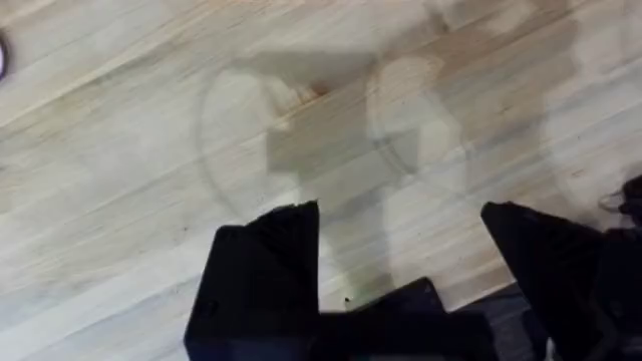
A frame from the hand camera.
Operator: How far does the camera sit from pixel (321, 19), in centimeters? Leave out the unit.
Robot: 44
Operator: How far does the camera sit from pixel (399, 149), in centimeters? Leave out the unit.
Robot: 48
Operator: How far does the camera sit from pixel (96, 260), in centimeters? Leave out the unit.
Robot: 49
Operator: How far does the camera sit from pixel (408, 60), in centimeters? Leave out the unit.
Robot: 46
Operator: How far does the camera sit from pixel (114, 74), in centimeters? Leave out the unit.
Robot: 44
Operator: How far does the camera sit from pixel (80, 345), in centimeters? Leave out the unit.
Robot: 51
